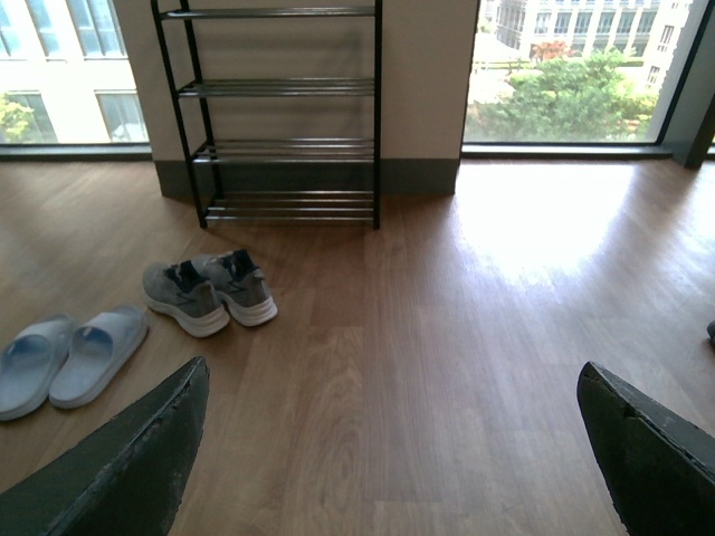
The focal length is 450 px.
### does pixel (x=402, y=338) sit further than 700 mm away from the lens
Yes.

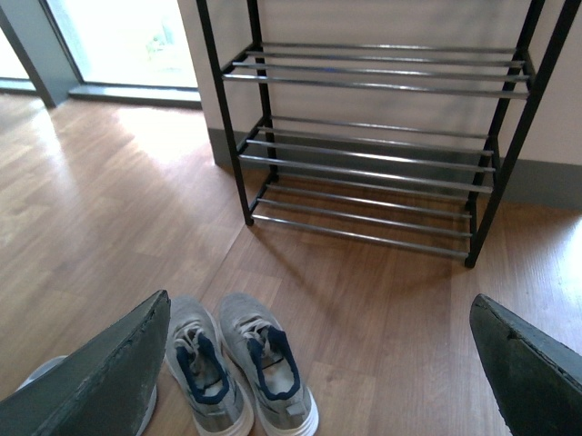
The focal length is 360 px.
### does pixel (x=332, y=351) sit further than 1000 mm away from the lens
No.

